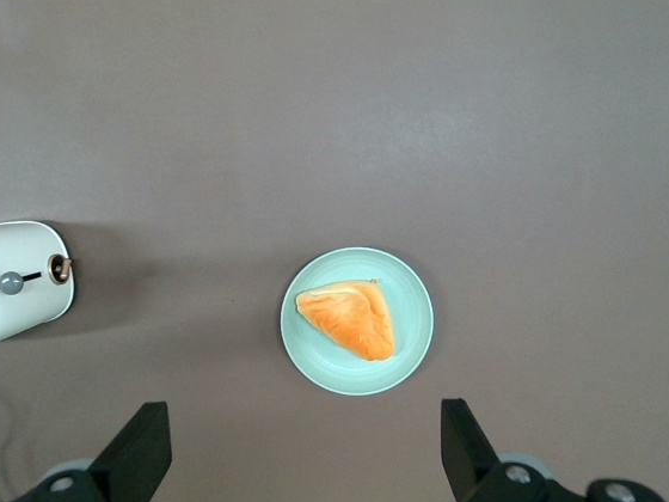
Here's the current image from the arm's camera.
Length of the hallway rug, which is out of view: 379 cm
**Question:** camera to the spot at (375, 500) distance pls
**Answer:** 66.4 centimeters

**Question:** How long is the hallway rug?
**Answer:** 379 cm

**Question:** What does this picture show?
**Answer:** A wedge-shaped piece of golden-brown bread or pastry sits on a light turquoise plate, with part of a white appliance to the left and two dark gripper fingers at the bottom.

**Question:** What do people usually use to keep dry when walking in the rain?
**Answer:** An umbrella or a raincoat

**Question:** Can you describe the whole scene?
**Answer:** A round, pale turquoise plate holding a piece of golden-brown bread or pastry rests on a plain grey-brown surface. The rounded end of a white object with a grey knob and a copper-coloured part pokes in from the left edge. Two dark gripper fingers reach in from the bottom corners.

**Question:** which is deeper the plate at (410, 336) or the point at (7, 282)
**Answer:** the plate

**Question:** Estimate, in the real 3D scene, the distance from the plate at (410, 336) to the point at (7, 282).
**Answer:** 47.1 centimeters

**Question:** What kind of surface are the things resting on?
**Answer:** They are on a smooth, plain grey-brown surface.

